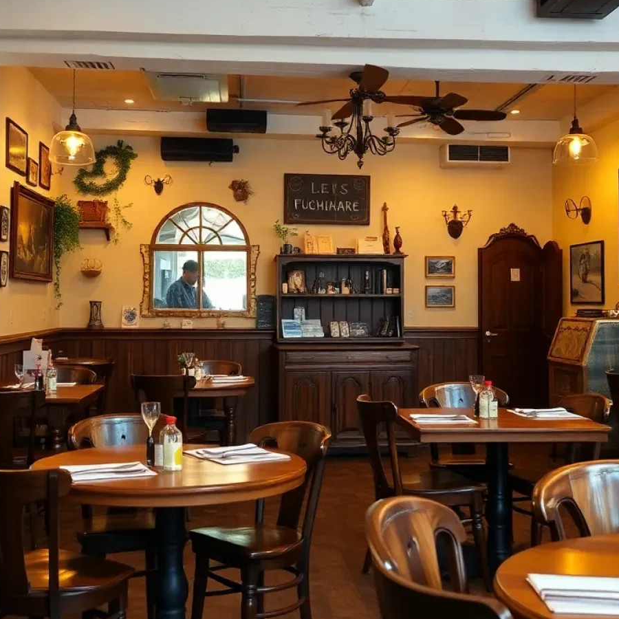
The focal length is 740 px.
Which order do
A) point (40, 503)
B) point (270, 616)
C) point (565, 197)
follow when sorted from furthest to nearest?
point (565, 197) → point (40, 503) → point (270, 616)

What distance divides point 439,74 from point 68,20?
2661mm

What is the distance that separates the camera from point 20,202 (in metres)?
6.59

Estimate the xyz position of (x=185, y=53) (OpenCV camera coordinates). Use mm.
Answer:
(-877, -1807, 5261)

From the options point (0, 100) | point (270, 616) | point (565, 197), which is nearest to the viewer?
point (270, 616)

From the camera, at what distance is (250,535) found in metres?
3.18

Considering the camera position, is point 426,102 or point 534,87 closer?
point 426,102

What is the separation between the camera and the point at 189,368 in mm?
6054

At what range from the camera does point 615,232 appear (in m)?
7.64

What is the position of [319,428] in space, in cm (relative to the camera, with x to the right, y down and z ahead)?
(5, 55, 342)

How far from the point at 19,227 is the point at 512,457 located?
520 centimetres

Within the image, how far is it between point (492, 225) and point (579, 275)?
1.16 meters

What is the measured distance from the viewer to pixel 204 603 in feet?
12.2

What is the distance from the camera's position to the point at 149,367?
8245 millimetres

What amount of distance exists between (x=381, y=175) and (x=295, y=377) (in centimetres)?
268

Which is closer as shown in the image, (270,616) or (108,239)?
(270,616)

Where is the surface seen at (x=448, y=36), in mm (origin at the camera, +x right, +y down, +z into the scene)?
(967, -1897, 5136)

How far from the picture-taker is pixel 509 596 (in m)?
1.60

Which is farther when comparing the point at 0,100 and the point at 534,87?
the point at 534,87

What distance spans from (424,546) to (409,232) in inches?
278

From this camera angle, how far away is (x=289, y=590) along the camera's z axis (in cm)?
404

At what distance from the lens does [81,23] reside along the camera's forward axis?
16.3 feet

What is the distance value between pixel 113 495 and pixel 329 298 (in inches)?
236
